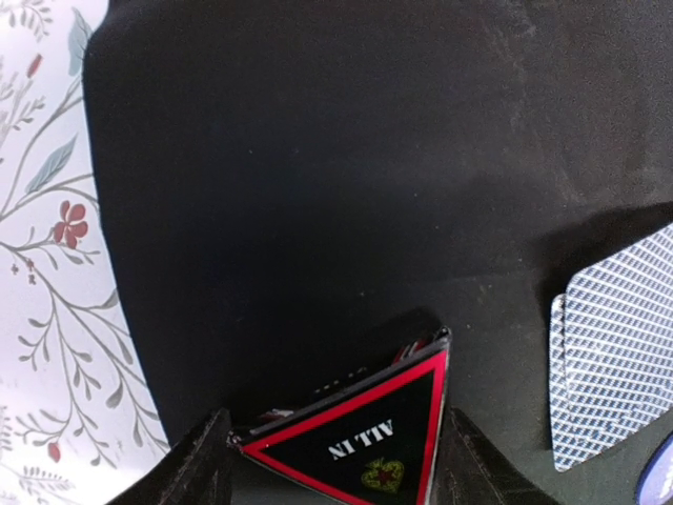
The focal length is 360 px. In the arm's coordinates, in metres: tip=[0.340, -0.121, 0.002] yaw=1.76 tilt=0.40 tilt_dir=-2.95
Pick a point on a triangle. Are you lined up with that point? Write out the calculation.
Triangle: pixel (363, 451)
Going straight down, the gripper lands at: (335, 429)
Offset right in the picture ≈ 0.007 m
Offset up in the picture ≈ -0.001 m
Picture right, in the arm's axes = (cos(yaw), sin(yaw)) = (cos(1.76), sin(1.76)) = (-0.188, 0.982)
Picture up, in the arm's axes = (-sin(yaw), cos(yaw)) = (-0.982, -0.188)
Move = offset right × picture right + offset up × picture up = 0.007 × (-0.188, 0.982) + (-0.001) × (-0.982, -0.188) = (0.000, 0.007) m
Target = tip + move = (0.340, -0.121) + (0.000, 0.007) = (0.340, -0.114) m
Distance to move = √(0.000² + 0.007²) = 0.007 m
Lined up (within 0.02 m)? 0.007 < 0.02, so yes
